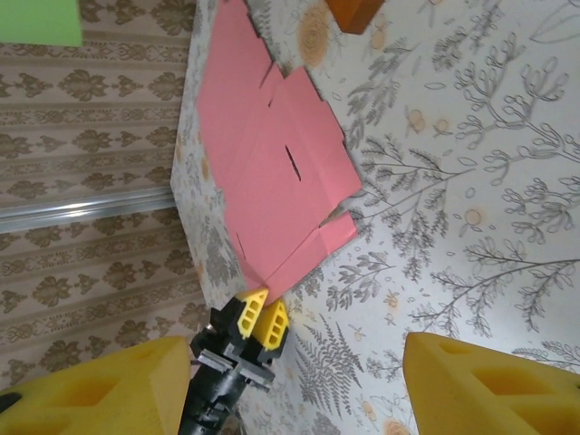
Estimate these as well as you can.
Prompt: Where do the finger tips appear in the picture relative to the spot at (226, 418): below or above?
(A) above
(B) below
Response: (A) above

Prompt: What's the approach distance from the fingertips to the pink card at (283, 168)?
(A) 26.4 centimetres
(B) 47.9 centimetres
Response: (A) 26.4 centimetres

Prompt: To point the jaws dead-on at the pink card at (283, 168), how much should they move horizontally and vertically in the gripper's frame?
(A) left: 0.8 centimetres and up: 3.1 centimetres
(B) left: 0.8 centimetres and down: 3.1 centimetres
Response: (B) left: 0.8 centimetres and down: 3.1 centimetres

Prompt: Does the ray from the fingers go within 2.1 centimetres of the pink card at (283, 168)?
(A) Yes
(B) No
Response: (B) No

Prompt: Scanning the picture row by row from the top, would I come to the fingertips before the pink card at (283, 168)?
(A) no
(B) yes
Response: (A) no

